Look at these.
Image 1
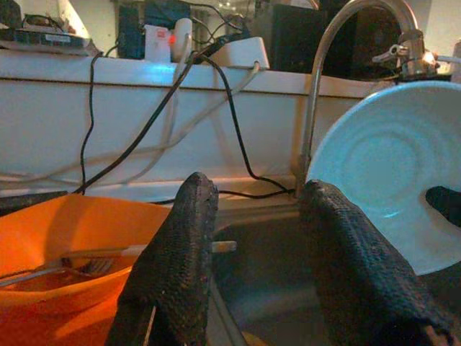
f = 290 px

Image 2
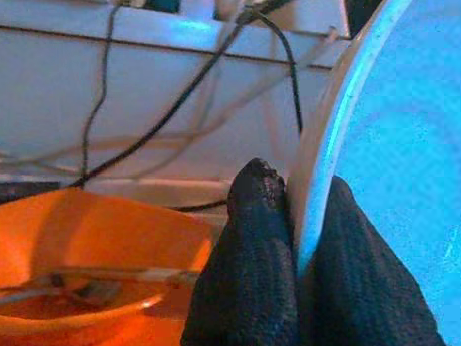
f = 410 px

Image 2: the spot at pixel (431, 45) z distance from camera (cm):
12
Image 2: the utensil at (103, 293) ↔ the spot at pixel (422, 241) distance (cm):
26
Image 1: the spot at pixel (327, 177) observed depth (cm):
26
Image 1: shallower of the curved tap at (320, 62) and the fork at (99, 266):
fork
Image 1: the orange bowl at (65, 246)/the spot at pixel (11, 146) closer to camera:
orange bowl at (65, 246)
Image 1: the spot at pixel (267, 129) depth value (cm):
57
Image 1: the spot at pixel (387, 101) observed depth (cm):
23
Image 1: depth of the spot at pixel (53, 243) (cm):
33
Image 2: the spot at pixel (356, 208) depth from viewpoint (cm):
7
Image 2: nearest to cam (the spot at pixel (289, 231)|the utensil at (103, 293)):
spot at pixel (289, 231)
